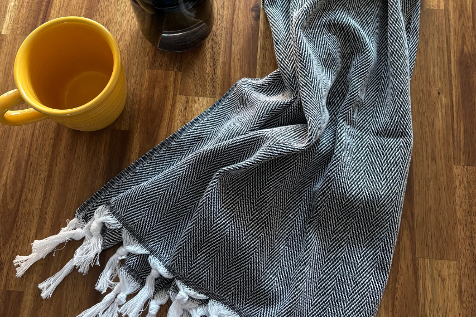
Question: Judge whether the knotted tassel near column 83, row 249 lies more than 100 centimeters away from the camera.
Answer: No.

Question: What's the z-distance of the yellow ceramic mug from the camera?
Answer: It's 72.5 centimeters away.

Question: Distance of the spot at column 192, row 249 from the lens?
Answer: Estimated at 69.9 centimeters.

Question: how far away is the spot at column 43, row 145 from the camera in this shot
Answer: It's roughly 73.3 centimeters from the lens.

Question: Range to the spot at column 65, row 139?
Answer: The spot at column 65, row 139 sits about 73.5 centimeters away.

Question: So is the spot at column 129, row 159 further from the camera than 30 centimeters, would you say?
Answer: Yes.

